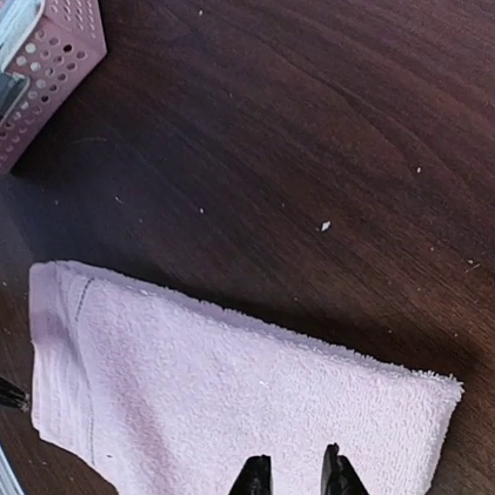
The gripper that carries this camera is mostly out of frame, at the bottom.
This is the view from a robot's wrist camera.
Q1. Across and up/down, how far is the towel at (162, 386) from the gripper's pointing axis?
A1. 7.4 centimeters to the left, then 6.4 centimeters down

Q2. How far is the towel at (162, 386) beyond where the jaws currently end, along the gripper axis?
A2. 10.2 centimeters

